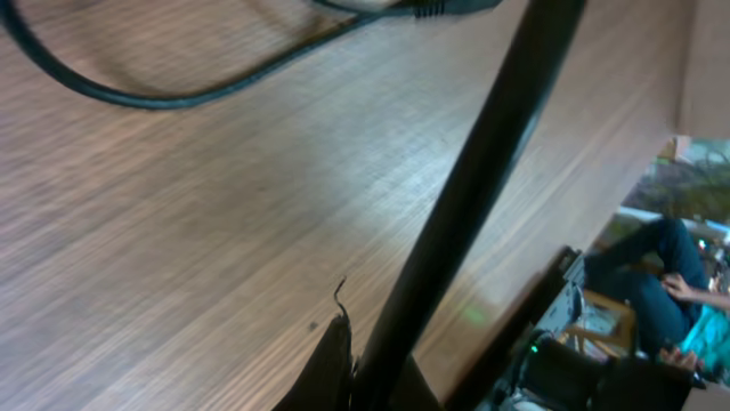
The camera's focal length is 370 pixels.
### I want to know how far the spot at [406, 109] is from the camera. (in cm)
23.7

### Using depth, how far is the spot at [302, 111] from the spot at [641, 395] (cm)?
35.9

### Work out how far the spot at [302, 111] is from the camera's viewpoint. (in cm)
19.3

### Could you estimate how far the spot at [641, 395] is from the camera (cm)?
31.0

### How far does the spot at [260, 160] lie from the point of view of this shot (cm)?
18.6

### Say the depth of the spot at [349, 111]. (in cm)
21.1

